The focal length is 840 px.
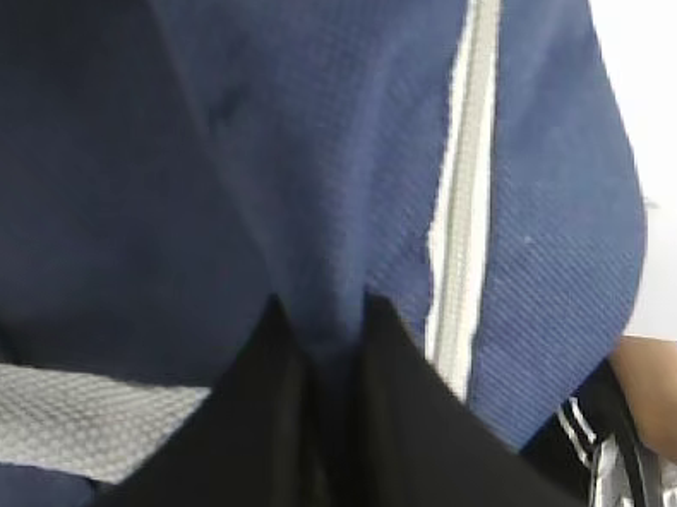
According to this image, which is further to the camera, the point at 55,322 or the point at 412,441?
the point at 55,322

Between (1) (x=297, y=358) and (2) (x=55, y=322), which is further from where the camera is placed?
(2) (x=55, y=322)

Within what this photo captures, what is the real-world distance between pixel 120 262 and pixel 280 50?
5.2 cm

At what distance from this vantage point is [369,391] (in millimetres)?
94

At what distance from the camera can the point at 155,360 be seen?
5.91 inches

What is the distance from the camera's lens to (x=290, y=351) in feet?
0.327

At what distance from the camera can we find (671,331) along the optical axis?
79.7 cm

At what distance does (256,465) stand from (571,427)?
1368 millimetres

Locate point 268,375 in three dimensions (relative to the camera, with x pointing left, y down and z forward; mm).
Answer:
(8, 13, 94)

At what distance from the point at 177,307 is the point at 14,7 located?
57 mm

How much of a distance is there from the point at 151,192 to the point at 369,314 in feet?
0.159

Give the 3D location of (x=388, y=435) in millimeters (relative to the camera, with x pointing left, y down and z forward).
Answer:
(-5, 18, 84)

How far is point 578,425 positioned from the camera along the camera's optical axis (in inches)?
53.57

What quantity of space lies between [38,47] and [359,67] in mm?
58

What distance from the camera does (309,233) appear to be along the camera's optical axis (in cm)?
11.2

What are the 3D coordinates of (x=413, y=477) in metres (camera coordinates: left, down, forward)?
(-0.006, 0.019, 0.075)

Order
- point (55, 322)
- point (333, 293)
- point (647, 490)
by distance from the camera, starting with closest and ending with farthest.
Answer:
point (333, 293) < point (55, 322) < point (647, 490)

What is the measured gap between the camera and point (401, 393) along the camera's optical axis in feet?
0.300

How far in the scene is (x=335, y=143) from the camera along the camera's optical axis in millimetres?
114

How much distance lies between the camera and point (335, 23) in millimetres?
114

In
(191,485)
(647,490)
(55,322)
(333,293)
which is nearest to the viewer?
(191,485)

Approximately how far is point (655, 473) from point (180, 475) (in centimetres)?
133.7

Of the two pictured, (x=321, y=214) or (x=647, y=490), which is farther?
(x=647, y=490)
